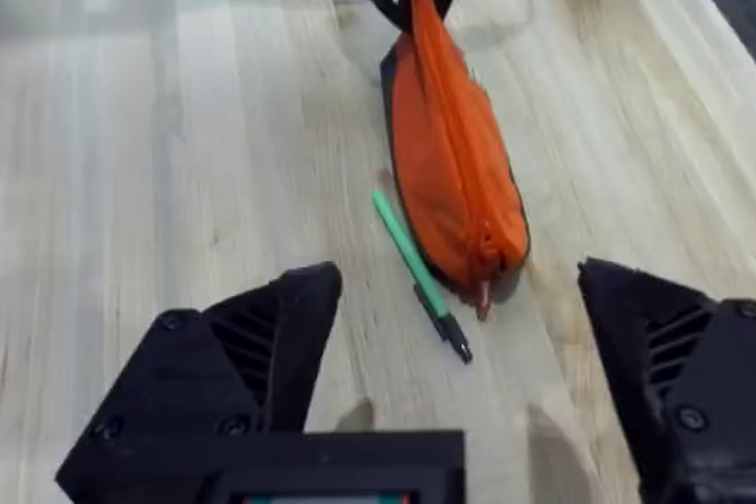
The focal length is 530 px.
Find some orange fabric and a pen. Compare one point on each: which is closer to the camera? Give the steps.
Orange fabric: at (460, 198), depth ≈ 32.0 cm
Pen: at (426, 288), depth ≈ 36.8 cm
Comparison: 32.0 < 36.8
Answer: orange fabric
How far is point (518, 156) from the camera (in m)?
0.442
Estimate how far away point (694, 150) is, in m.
0.472
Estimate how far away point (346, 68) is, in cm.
46.3
